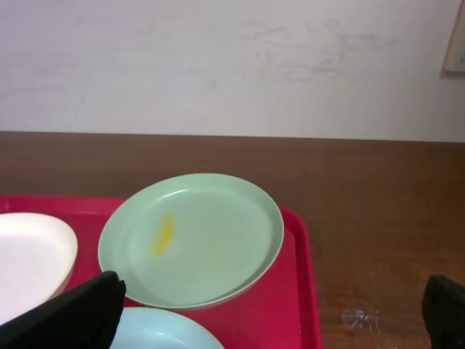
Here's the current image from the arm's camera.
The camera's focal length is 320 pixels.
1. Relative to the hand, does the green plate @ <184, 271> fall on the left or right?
left
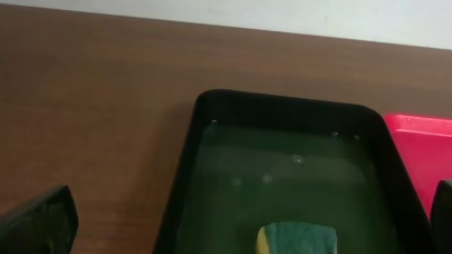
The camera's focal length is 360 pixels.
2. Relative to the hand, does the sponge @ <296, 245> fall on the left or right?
right
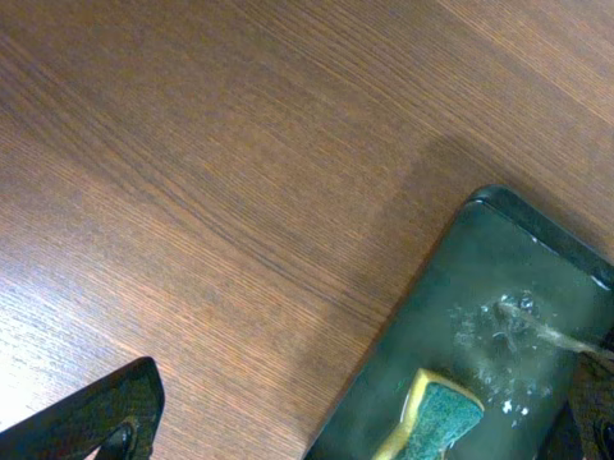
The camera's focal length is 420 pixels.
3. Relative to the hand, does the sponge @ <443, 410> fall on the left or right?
right
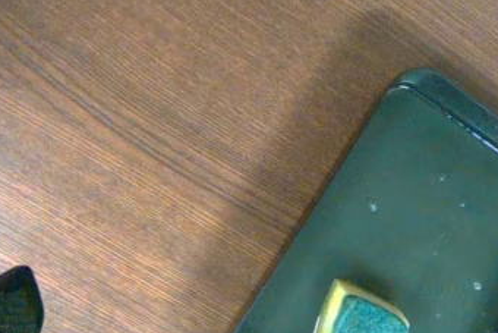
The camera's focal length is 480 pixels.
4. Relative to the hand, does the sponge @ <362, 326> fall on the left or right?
right
